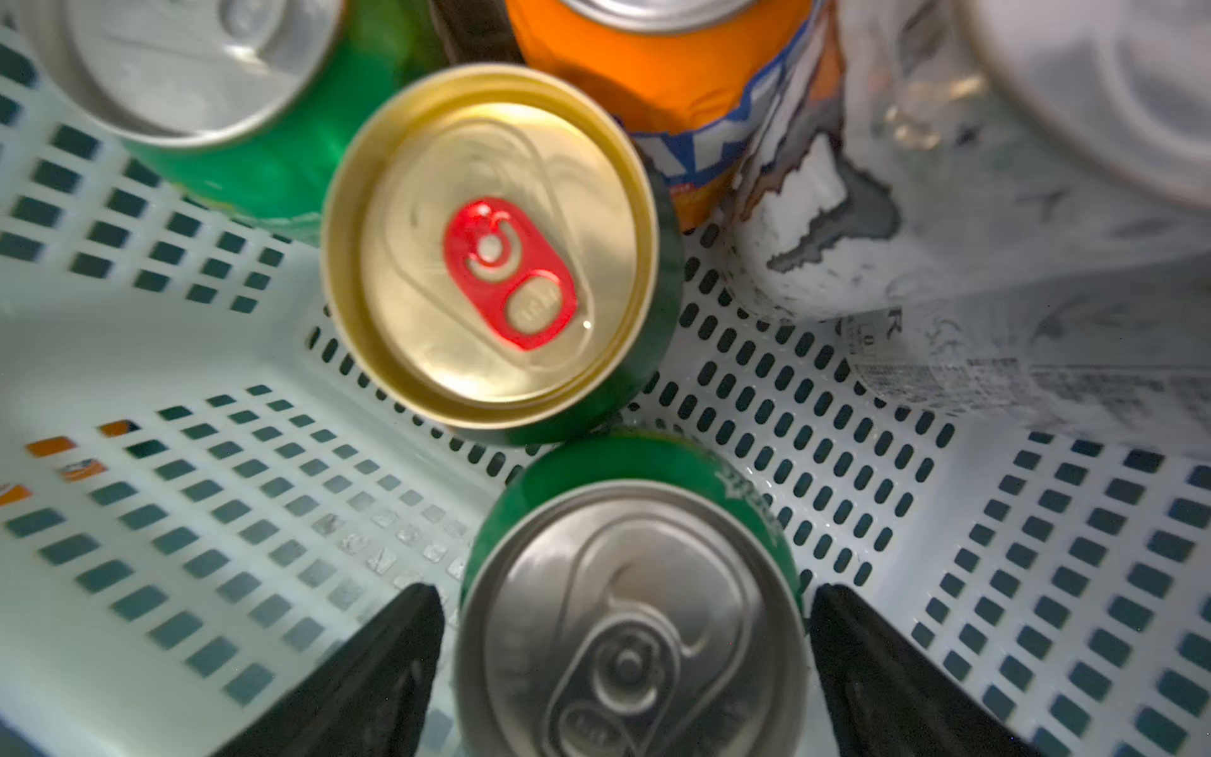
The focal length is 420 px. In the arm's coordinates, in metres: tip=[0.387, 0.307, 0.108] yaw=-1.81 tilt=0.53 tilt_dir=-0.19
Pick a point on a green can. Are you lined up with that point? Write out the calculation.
Green can: at (632, 624)
Spot straight below the gripper: (619, 612)
Gap right in the image ≈ 0.003 m
Gap up in the image ≈ 0.011 m (measured parallel to the ground, though from here the point appears below the landing spot)
Image right, in the arm's axes = (cos(yaw), sin(yaw)) = (cos(-1.81), sin(-1.81)) = (-0.237, -0.972)
Image up, in the arm's axes = (-sin(yaw), cos(yaw)) = (0.972, -0.237)
Move = gap right × image right + gap up × image up = 0.003 × (-0.237, -0.972) + 0.011 × (0.972, -0.237) = (0.010, -0.006) m
Target = tip + move = (0.387, 0.307) + (0.010, -0.006) = (0.397, 0.301) m
Distance to move = √(0.010² + (-0.006)²) = 0.012 m
Lined up (within 0.02 m)? 0.012 < 0.02, so yes
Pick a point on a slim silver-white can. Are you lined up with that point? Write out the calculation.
Slim silver-white can: at (981, 148)
Spot straight below the gripper: (619, 612)
Gap right in the image ≈ 0.042 m
Gap up in the image ≈ 0.071 m
Image right, in the arm's axes = (cos(yaw), sin(yaw)) = (cos(-1.81), sin(-1.81)) = (-0.237, -0.972)
Image up, in the arm's axes = (-sin(yaw), cos(yaw)) = (0.972, -0.237)
Move = gap right × image right + gap up × image up = 0.042 × (-0.237, -0.972) + 0.071 × (0.972, -0.237) = (0.059, -0.058) m
Target = tip + move = (0.387, 0.307) + (0.059, -0.058) = (0.446, 0.249) m
Distance to move = √(0.059² + (-0.058)²) = 0.083 m
Lined up (within 0.02 m)? 0.083 ≥ 0.02, so no
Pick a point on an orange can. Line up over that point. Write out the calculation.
Orange can: at (683, 67)
Spot straight below the gripper: (619, 612)
Gap right in the image ≈ 0.012 m
Gap up in the image ≈ 0.100 m
Image right, in the arm's axes = (cos(yaw), sin(yaw)) = (cos(-1.81), sin(-1.81)) = (-0.237, -0.972)
Image up, in the arm's axes = (-sin(yaw), cos(yaw)) = (0.972, -0.237)
Move = gap right × image right + gap up × image up = 0.012 × (-0.237, -0.972) + 0.100 × (0.972, -0.237) = (0.094, -0.035) m
Target = tip + move = (0.387, 0.307) + (0.094, -0.035) = (0.481, 0.272) m
Distance to move = √(0.094² + (-0.035)²) = 0.100 m
Lined up before moving (within 0.02 m)? 0.100 ≥ 0.02, so no
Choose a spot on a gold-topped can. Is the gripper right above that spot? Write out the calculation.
Gold-topped can: at (502, 240)
Spot straight below the gripper: (619, 612)
Gap right in the image ≈ -0.018 m
Gap up in the image ≈ 0.068 m
Image right, in the arm's axes = (cos(yaw), sin(yaw)) = (cos(-1.81), sin(-1.81)) = (-0.237, -0.972)
Image up, in the arm's axes = (-sin(yaw), cos(yaw)) = (0.972, -0.237)
Move = gap right × image right + gap up × image up = -0.018 × (-0.237, -0.972) + 0.068 × (0.972, -0.237) = (0.070, 0.001) m
Target = tip + move = (0.387, 0.307) + (0.070, 0.001) = (0.457, 0.308) m
Distance to move = √(0.070² + 0.001²) = 0.070 m
Lined up (within 0.02 m)? 0.070 ≥ 0.02, so no
